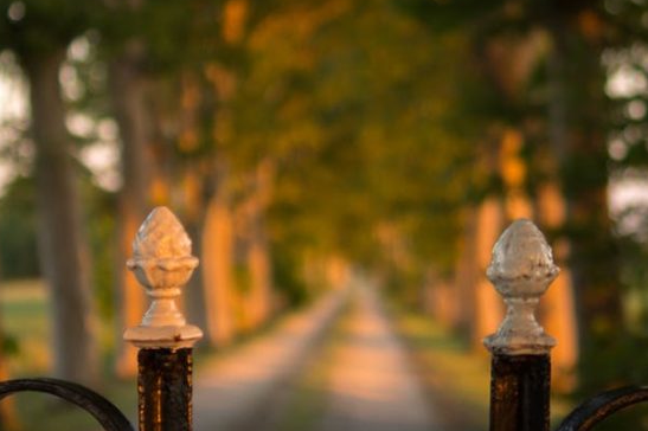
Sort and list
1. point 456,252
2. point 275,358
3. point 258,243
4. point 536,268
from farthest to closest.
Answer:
point 258,243
point 456,252
point 275,358
point 536,268

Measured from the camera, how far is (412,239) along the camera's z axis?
35.8m

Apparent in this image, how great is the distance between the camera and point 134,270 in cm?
273

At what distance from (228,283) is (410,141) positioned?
21.3ft

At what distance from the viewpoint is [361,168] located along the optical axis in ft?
128

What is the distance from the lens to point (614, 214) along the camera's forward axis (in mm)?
12150

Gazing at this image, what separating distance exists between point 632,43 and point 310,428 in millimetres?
6770

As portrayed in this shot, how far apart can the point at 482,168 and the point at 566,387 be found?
30.4 ft

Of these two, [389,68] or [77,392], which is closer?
[77,392]

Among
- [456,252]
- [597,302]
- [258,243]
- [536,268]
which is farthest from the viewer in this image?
[258,243]

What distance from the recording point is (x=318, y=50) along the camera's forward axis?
1164 inches

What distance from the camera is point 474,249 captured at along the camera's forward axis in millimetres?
26646

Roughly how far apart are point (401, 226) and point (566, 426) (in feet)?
116

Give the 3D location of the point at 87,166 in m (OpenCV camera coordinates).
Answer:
(-4.12, -0.85, 17.95)

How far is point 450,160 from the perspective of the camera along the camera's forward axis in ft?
76.2

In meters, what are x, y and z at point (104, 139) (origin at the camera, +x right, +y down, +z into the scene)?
(-5.25, -1.83, 24.70)

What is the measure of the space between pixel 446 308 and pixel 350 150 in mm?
7027

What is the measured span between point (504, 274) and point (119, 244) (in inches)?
718

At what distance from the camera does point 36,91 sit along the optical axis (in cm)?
1635

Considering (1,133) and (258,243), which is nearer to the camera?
(1,133)

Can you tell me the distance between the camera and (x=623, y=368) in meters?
11.4

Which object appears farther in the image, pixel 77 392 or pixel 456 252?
pixel 456 252

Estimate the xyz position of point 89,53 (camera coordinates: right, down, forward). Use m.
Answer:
(-4.86, -3.35, 21.43)
